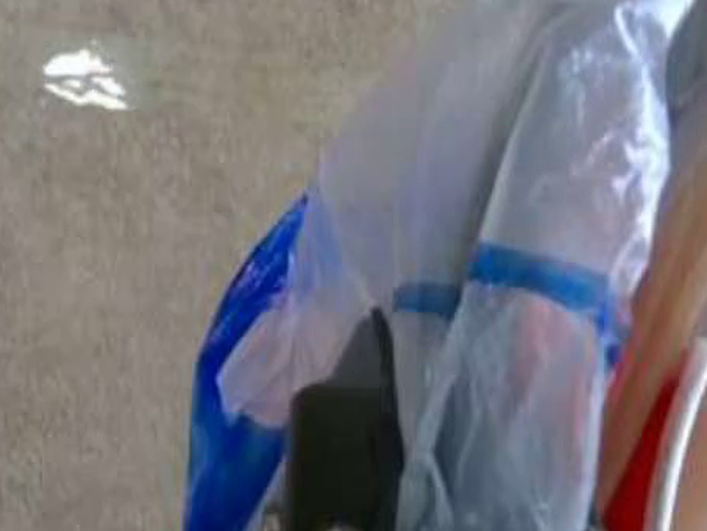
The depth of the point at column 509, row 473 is 0.09 meters.
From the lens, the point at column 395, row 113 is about 0.12 meters away.
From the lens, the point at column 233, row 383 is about 0.15 meters away.
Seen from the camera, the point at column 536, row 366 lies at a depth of 0.09 meters.
